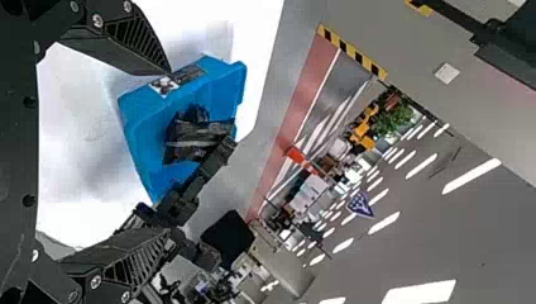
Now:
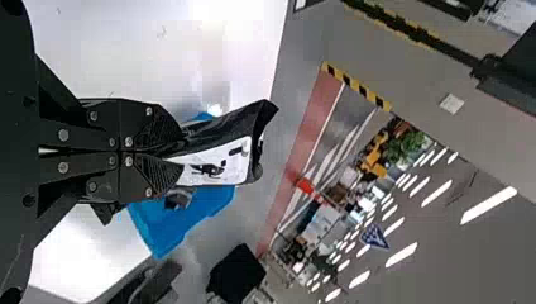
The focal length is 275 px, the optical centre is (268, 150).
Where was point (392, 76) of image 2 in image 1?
[389, 43]
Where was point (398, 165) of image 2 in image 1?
[386, 138]
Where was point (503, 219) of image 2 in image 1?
[482, 190]
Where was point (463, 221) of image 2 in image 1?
[444, 191]
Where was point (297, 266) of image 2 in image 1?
[284, 233]
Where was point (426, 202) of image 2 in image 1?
[411, 174]
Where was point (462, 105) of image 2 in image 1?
[456, 75]
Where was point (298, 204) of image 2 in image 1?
[288, 173]
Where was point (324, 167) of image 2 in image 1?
[314, 138]
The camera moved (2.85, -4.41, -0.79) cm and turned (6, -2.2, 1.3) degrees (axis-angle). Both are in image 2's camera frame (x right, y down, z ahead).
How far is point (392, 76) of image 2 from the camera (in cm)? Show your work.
In image 1: (389, 43)
Lens distortion: small
With the camera's turn undone = (389, 43) rotated by (-6, 2.2, -1.3) degrees = (395, 71)
Parallax in y = 71 - 76 = -5 px, too small to triangulate
Depth ≈ 229.5 cm
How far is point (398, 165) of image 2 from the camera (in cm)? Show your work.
In image 1: (386, 138)
Lens distortion: small
With the camera's turn undone = (386, 138) rotated by (-6, 2.2, -1.3) degrees = (399, 164)
Parallax in x = 399 - 398 = 1 px, too small to triangulate
Depth ≈ 1012.8 cm
